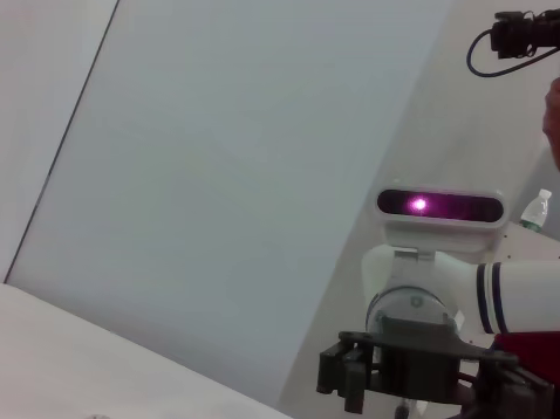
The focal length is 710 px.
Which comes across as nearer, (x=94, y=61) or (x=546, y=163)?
(x=94, y=61)

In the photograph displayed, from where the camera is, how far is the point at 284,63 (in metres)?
0.904

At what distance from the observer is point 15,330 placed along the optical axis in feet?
2.629

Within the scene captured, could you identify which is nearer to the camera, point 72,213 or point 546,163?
point 72,213

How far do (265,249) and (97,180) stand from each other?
9.25 inches

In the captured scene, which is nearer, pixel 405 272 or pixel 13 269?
pixel 405 272

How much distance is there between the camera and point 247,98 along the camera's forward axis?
0.909 meters

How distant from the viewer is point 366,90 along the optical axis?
0.909m

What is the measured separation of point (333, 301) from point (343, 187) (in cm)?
16.1

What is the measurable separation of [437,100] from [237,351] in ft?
3.633

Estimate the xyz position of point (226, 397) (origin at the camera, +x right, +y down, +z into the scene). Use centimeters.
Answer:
(-6.5, 23.0, 87.3)

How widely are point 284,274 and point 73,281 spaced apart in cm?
27.6

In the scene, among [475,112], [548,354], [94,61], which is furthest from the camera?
[475,112]

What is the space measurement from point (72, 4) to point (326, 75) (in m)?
0.318

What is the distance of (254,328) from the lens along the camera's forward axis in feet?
3.092

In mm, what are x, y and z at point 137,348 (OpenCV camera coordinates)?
(-184, 180, 921)

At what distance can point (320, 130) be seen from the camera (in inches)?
36.00

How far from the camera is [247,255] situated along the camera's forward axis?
0.932 metres

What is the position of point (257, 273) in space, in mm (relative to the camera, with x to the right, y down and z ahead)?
(-30, 84, 935)

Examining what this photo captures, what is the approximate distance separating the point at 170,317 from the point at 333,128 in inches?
12.86

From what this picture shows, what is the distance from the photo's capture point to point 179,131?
91.2 centimetres

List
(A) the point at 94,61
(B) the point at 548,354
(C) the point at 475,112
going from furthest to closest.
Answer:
(C) the point at 475,112 > (B) the point at 548,354 > (A) the point at 94,61

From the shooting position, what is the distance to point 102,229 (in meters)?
0.922
